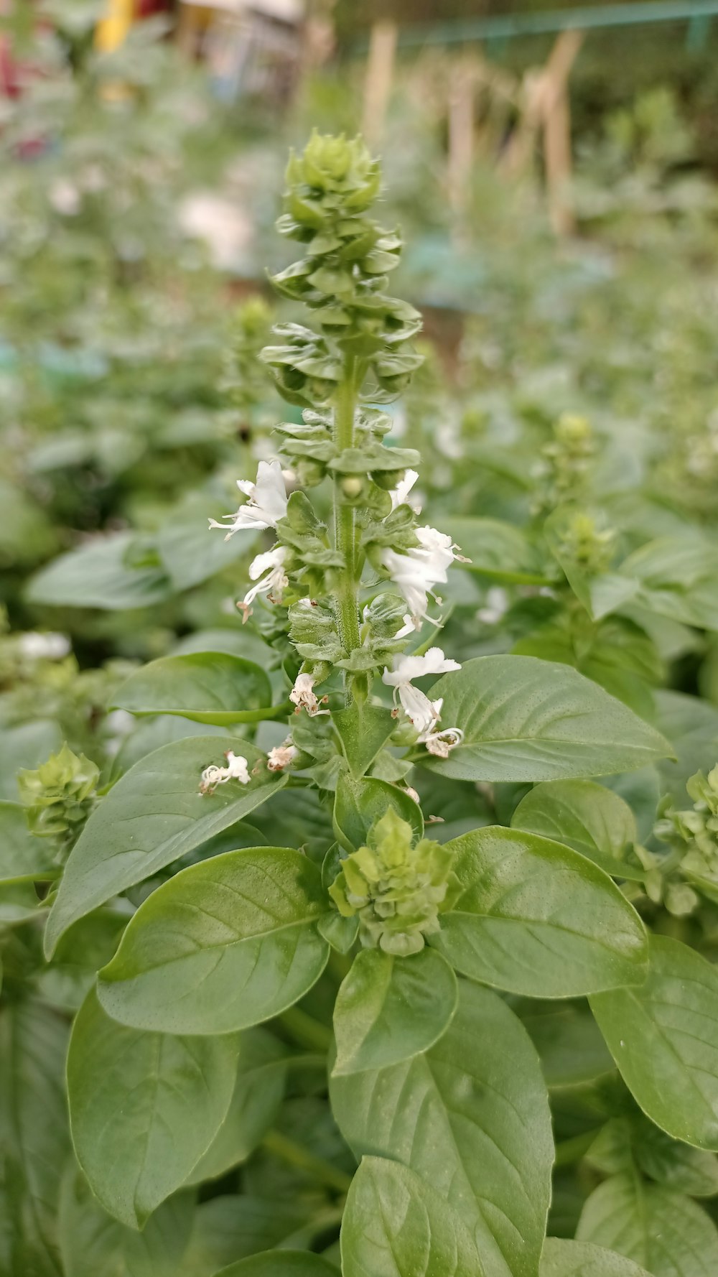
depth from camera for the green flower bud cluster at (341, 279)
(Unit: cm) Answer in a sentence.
Its depth is about 17.9 cm.
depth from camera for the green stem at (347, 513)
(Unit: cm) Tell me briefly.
Maybe 19.3 cm.
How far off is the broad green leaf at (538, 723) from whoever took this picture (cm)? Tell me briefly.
Roughly 21.3 cm from the viewpoint.
